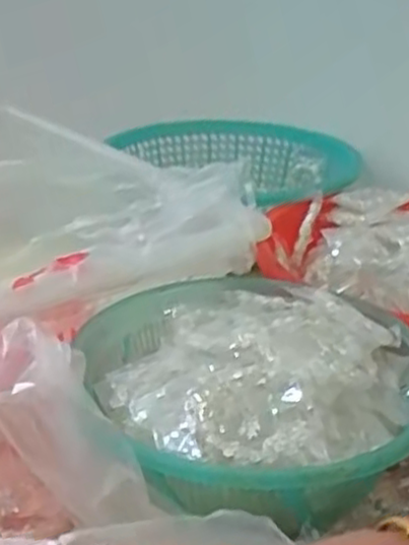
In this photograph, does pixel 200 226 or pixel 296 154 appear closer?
pixel 200 226

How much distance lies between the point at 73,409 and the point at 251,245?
0.24 meters

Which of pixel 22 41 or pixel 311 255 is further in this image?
pixel 311 255

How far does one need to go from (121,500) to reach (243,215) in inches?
11.52

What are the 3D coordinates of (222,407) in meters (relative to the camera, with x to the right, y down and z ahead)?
(0.010, 0.076, 0.418)

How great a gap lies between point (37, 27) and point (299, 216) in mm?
420

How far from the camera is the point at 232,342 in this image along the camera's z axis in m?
0.47

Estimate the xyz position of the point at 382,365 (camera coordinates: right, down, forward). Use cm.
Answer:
(11.6, 6.1, 48.4)

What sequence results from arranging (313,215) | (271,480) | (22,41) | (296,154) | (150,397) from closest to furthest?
(22,41) → (271,480) → (150,397) → (313,215) → (296,154)

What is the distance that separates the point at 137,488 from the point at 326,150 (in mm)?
672

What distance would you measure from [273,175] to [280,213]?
310mm

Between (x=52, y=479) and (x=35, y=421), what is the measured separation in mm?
30

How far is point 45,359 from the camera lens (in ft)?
1.24

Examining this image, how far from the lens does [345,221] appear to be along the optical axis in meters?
0.74

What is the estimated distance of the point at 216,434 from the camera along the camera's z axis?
0.41 metres

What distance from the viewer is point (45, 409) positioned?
376mm

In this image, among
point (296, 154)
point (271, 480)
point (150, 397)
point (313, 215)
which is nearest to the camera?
point (271, 480)

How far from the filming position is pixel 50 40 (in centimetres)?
35.2

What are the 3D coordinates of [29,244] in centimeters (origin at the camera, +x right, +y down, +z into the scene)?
(-16.1, -2.6, 69.5)

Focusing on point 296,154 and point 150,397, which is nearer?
point 150,397

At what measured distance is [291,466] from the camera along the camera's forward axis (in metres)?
0.39

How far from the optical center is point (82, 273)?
1.651ft

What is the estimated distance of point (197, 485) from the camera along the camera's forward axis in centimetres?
39.7
